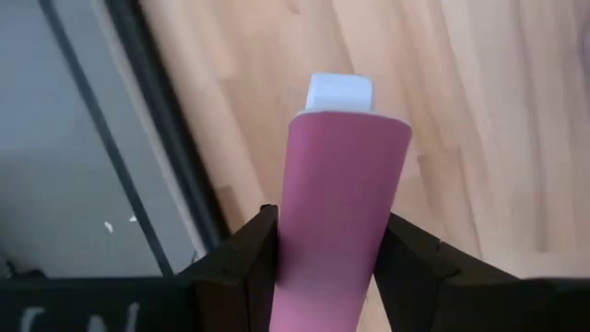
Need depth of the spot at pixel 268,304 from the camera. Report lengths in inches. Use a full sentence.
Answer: The spot at pixel 268,304 sits 3 in from the camera.
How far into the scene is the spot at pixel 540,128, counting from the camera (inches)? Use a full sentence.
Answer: Relative to the camera, the spot at pixel 540,128 sits at a depth of 6 in.
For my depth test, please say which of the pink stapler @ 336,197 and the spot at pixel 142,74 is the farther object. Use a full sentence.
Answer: Of the pair the pink stapler @ 336,197 and the spot at pixel 142,74, the one farther out is the spot at pixel 142,74.
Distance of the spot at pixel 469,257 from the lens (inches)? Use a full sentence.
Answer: In camera coordinates, the spot at pixel 469,257 has a depth of 3 in.
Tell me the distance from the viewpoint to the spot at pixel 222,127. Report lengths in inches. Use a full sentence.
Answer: From the viewpoint of this photo, the spot at pixel 222,127 is 9 in away.
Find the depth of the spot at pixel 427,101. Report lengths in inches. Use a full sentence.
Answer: From where the picture was taken, the spot at pixel 427,101 is about 7 in away.
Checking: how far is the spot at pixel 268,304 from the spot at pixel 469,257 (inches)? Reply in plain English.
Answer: Straight-line distance, the spot at pixel 268,304 to the spot at pixel 469,257: 2 in.
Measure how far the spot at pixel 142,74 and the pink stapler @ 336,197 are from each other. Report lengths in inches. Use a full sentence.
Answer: The Euclidean distance from the spot at pixel 142,74 to the pink stapler @ 336,197 measures 8 in.
